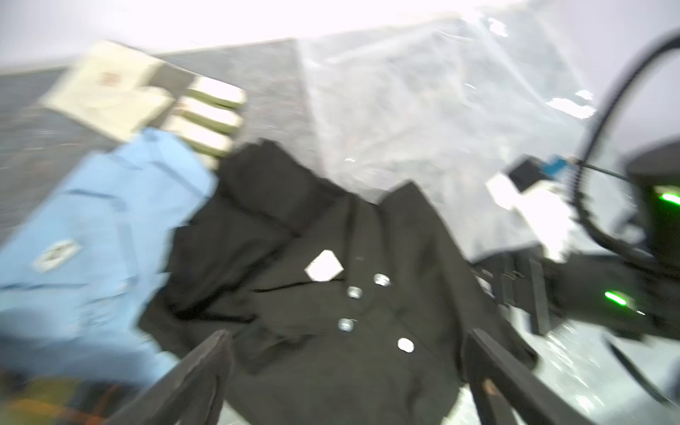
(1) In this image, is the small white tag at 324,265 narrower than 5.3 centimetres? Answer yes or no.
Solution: Yes.
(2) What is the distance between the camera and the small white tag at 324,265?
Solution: 27.5 centimetres.
